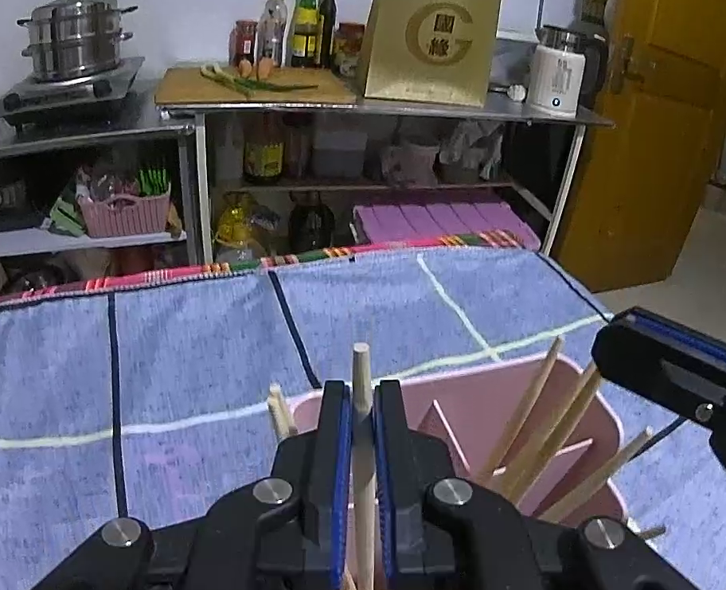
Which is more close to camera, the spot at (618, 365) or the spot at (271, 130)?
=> the spot at (618, 365)
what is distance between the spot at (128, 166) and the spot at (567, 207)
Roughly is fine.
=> about 130 cm
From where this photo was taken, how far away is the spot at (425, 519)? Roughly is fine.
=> about 8 cm
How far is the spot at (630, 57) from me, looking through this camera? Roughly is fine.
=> about 119 cm
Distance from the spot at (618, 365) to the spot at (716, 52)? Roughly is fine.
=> about 189 cm
